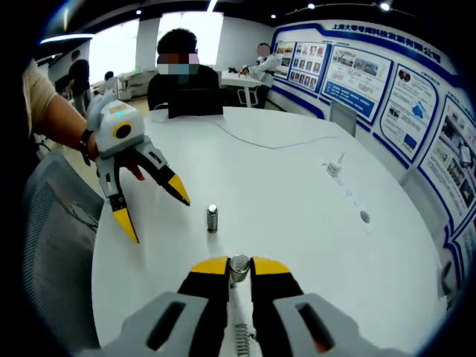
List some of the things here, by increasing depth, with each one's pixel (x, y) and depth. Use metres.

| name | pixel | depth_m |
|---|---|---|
| silver metal cylinder | [239, 265] | 0.116 |
| silver metal cylinder | [212, 210] | 0.201 |
| white power plug | [334, 168] | 0.391 |
| black laptop | [197, 102] | 0.526 |
| gray mesh chair | [341, 114] | 1.192 |
| blue white poster | [307, 65] | 2.209 |

